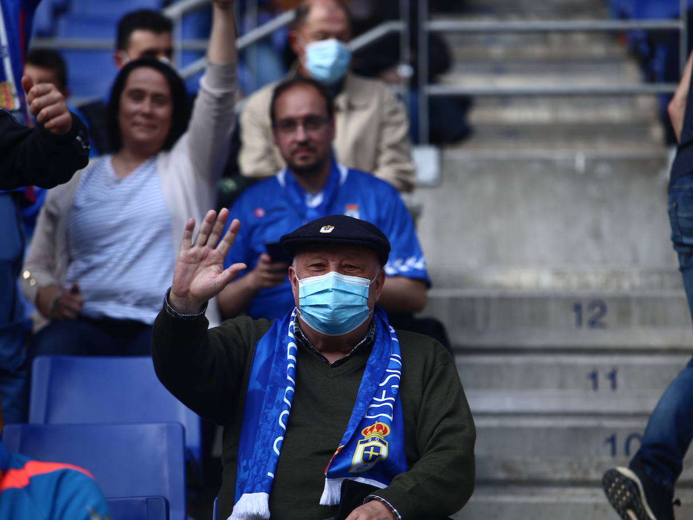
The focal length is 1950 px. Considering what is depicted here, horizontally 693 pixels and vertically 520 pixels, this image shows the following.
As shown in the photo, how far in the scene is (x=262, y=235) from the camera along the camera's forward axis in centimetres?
706

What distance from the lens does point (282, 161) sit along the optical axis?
335 inches

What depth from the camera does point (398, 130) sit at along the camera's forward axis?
28.7 ft

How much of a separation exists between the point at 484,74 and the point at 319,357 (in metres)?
8.40

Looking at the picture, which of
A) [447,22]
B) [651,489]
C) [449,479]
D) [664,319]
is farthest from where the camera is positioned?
[447,22]

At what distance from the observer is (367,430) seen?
186 inches

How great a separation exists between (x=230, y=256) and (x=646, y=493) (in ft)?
6.72

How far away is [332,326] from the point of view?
504 centimetres

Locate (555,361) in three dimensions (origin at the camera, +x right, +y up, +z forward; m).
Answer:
(0.84, -0.41, 7.84)

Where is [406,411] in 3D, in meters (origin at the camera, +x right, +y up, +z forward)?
(0.15, -0.38, 4.91)

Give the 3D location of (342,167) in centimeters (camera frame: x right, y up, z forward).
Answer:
(-1, 35, 733)

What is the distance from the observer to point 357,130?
8609 mm

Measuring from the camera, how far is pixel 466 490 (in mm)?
4744

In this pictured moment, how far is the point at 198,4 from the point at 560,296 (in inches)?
131

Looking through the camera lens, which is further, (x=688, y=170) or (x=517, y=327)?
(x=517, y=327)

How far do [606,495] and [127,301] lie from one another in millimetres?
2006

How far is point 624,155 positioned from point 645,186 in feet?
0.87

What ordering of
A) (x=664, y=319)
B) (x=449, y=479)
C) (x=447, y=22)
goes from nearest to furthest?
(x=449, y=479), (x=664, y=319), (x=447, y=22)

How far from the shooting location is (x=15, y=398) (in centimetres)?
660

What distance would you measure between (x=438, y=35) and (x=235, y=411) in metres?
7.74

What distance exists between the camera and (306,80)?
24.1 ft

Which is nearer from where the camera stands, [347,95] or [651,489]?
[651,489]

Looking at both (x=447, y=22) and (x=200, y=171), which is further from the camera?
(x=447, y=22)
